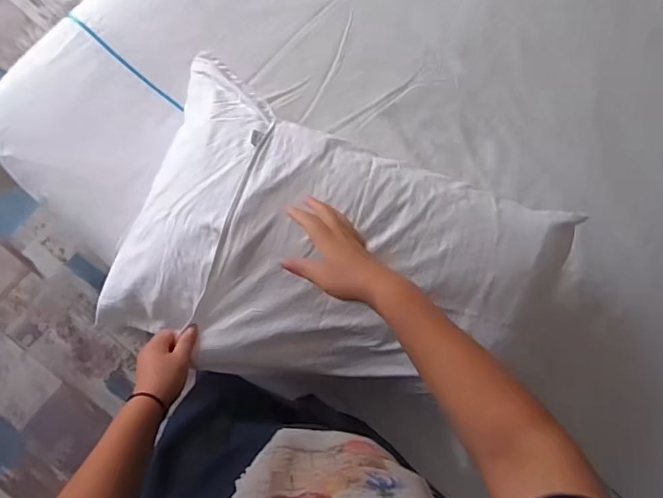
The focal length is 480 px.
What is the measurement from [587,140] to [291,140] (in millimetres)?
628

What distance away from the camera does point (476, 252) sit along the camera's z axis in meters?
0.70

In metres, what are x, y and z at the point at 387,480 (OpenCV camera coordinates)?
(0.040, 0.168, 0.346)

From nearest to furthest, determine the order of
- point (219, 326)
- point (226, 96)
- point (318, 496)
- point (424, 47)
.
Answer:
1. point (318, 496)
2. point (219, 326)
3. point (226, 96)
4. point (424, 47)

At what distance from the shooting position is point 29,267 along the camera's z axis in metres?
1.24

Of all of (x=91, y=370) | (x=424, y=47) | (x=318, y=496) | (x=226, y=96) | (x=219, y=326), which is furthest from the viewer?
(x=91, y=370)

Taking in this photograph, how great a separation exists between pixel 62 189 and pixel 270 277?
1.437ft

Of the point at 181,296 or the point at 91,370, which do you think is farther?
the point at 91,370

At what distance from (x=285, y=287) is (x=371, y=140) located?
364 mm

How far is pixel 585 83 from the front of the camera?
0.96 m

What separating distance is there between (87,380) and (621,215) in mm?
1301

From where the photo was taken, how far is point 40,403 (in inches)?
48.84

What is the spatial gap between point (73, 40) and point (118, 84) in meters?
0.10

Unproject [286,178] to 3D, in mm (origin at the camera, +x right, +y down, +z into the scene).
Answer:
(-64, -98, 675)

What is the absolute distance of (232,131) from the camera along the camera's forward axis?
70.3cm

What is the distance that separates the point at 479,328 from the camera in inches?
27.07

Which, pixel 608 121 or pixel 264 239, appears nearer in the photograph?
pixel 264 239

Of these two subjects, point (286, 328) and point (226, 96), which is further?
point (226, 96)

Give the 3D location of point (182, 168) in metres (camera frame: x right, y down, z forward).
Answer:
(-0.216, -0.117, 0.700)

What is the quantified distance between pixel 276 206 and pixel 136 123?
35.5cm

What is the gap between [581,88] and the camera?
3.157 feet

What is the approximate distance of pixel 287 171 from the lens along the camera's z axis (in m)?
0.68

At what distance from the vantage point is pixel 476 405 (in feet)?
1.42
